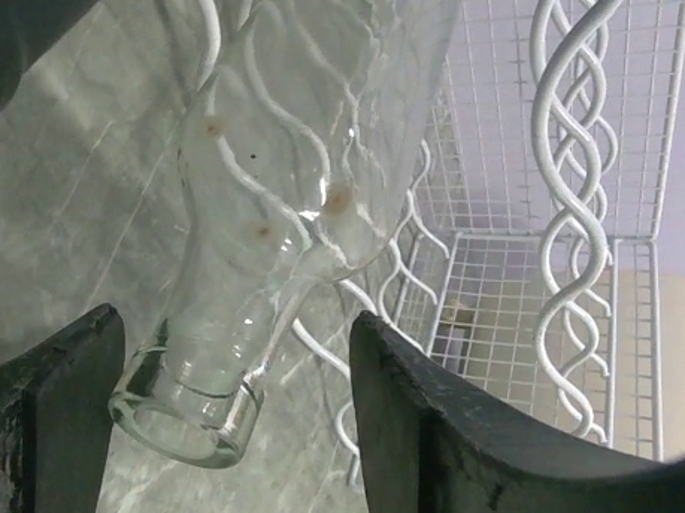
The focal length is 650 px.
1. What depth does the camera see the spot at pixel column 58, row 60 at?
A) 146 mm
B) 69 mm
A) 146 mm
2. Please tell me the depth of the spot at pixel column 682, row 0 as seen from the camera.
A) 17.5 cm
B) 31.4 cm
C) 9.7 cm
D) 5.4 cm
B) 31.4 cm
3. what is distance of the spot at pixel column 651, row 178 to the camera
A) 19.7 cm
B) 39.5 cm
B) 39.5 cm
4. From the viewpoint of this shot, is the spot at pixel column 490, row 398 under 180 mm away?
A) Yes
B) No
A) Yes
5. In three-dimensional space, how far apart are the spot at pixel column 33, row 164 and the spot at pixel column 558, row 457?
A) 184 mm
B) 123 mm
B) 123 mm
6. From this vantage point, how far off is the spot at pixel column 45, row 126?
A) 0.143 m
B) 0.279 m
A) 0.143 m
